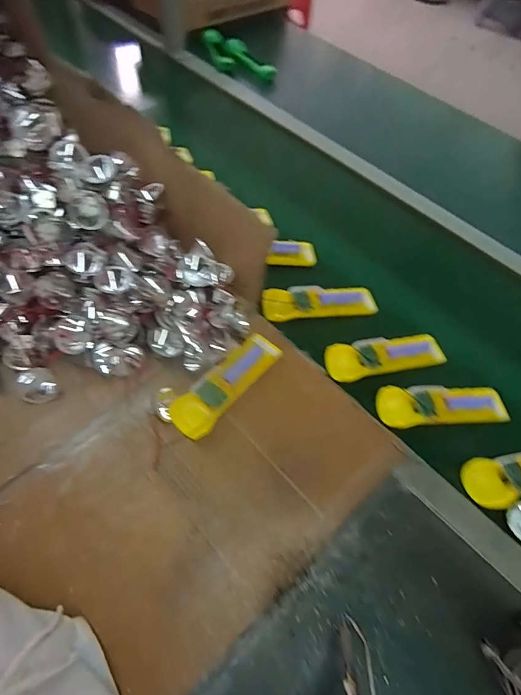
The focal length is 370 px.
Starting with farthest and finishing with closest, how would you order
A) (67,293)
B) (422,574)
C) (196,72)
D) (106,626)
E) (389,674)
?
(196,72) > (67,293) > (422,574) > (389,674) > (106,626)

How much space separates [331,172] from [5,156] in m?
0.54

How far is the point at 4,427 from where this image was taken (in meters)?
0.36

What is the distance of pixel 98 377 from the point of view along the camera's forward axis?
0.43 metres

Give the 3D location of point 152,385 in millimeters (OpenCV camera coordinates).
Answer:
(-134, 51, 435)

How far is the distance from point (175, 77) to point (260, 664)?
1.12 m

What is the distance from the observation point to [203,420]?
0.41m

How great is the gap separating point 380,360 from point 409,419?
8.3 centimetres

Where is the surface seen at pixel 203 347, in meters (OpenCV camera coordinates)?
(-0.075, 0.006, 0.462)

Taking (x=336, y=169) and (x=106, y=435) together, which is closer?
(x=106, y=435)

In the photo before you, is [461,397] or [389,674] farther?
[461,397]

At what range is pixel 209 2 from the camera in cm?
88.4

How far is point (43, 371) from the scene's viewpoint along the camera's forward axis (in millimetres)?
399

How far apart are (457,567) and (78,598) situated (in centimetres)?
37.2

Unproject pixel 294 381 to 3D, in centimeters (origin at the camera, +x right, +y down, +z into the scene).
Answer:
(3.9, 5.0, 47.4)

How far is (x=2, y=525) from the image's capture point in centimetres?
32.3

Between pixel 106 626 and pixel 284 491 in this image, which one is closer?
pixel 106 626

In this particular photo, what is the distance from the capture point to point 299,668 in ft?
1.04

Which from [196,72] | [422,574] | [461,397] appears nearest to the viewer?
[422,574]

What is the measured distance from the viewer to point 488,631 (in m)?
0.35

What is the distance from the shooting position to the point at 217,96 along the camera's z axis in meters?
0.90

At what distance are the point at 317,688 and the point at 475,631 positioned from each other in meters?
0.16

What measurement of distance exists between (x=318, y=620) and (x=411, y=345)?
35.0 centimetres
